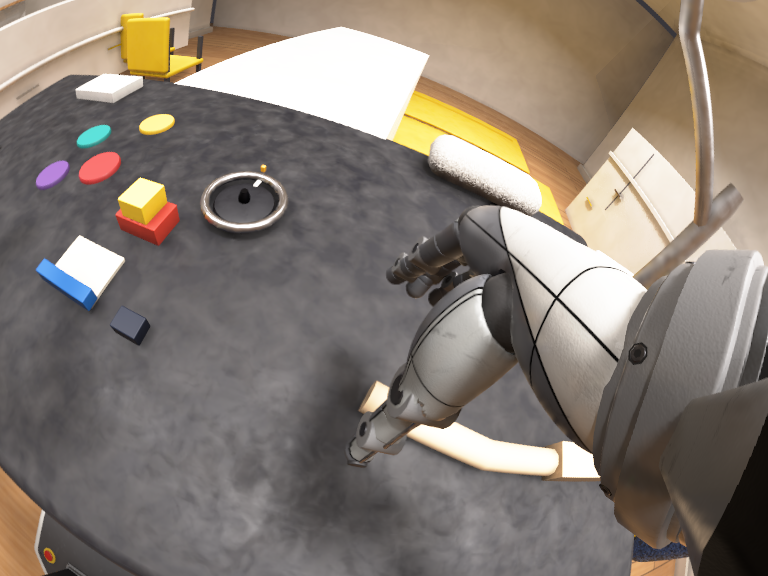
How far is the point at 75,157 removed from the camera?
15.88 inches

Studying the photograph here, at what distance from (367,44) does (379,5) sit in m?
3.281

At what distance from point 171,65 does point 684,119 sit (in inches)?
199.65

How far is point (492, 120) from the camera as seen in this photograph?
3852mm

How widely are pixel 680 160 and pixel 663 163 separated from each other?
143.8 cm

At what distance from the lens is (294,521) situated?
257 millimetres

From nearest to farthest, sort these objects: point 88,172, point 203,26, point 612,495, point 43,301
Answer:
point 612,495, point 43,301, point 88,172, point 203,26

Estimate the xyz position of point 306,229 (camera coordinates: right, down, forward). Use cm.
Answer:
(-12.6, -9.5, 49.1)

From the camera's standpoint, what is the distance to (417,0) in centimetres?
318.3

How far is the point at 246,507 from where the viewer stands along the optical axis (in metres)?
0.249

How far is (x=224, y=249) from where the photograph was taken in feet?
1.374

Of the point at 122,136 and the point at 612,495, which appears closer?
the point at 612,495

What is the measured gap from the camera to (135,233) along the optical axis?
0.368 m

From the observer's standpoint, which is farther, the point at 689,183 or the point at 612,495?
the point at 689,183

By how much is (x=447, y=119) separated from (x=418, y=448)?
339.7 centimetres

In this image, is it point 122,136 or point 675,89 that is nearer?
point 122,136

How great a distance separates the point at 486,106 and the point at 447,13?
1647 millimetres

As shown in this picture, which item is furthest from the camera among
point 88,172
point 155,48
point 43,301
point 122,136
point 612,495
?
point 155,48

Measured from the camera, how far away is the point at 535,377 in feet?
0.211

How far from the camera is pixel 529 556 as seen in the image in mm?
288

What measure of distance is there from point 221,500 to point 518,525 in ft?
1.233

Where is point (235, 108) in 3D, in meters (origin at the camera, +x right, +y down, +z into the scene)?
(-0.381, -0.461, 0.651)

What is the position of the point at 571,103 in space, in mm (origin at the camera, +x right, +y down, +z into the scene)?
(3052, -3003, 3842)
